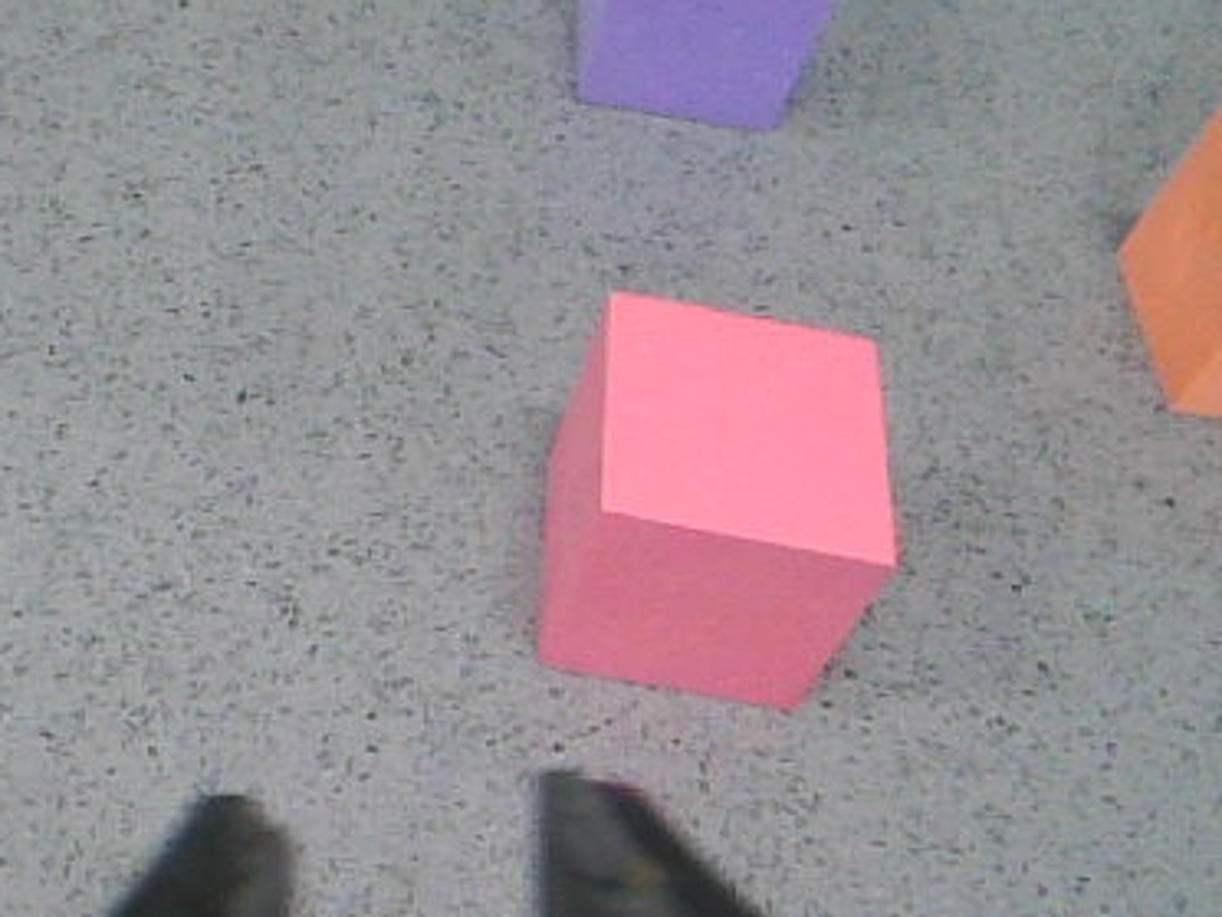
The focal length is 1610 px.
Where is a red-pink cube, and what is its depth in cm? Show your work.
Pixel: (717, 481)
Edges: (691, 688), (758, 319)
Size in the image = sqrt((758 - 691)**2 + (688 - 319)**2) = 375 px
Physical size ~ 8.2 cm
Distance = focal length * physical size / size in the image = 1610 * 8.2 / 375 = 35.2 cm
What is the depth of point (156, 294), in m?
0.408
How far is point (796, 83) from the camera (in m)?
0.500
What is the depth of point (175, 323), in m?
0.404
